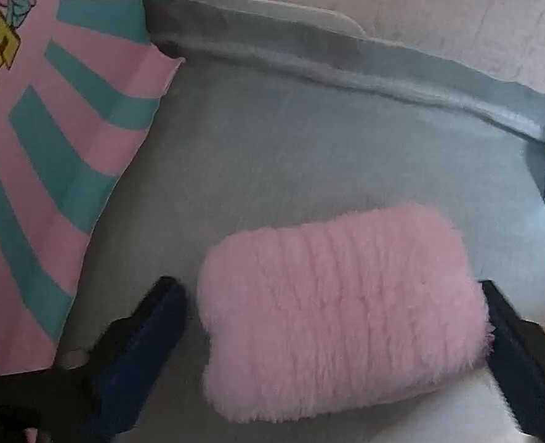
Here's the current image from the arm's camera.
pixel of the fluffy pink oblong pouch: (343,312)
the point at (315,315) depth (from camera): 9 cm
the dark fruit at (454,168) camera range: Not in frame
